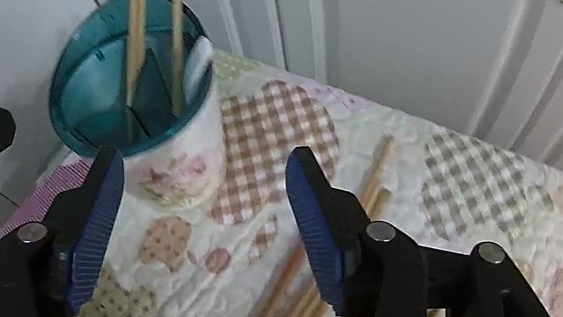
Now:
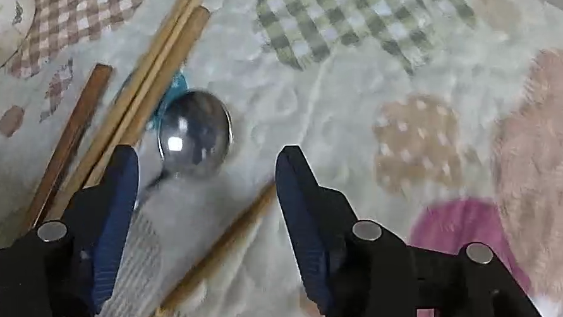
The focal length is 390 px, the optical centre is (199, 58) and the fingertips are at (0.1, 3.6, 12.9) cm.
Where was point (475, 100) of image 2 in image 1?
[545, 260]
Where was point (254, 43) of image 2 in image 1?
[420, 220]
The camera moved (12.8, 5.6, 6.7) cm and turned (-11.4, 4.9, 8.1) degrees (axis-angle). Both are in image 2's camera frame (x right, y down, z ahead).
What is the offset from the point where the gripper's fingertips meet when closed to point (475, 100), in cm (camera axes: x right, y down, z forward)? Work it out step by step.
Same point in image 1: (545, 260)
Lens distortion: too large to triangulate
Estimated depth ~ 15.4 cm
Right of the camera ~ 13.4 cm
Down from the camera ~ 2.0 cm
From the fingertips = (right, down, depth) - fingertips = (13.4, 2.0, 15.4) - (0.1, 3.6, 12.9) = (13.3, -1.6, 2.5) cm
Would closing now pinch that exact spot? no
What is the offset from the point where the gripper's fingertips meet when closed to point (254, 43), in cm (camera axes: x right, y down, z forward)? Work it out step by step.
Same point in image 1: (420, 220)
Lens distortion: too large to triangulate
Estimated depth ~ 20.6 cm
Right of the camera = (x - centre x) * depth / focal length = (254 - 199) * 20.6 / 390 = 2.9 cm
Down from the camera = (y - centre y) * depth / focal length = (43 - 58) * 20.6 / 390 = -0.8 cm
From the fingertips = (right, down, depth) - fingertips = (2.9, -0.8, 20.6) - (0.1, 3.6, 12.9) = (2.8, -4.4, 7.7) cm
Would closing now pinch that exact spot? no
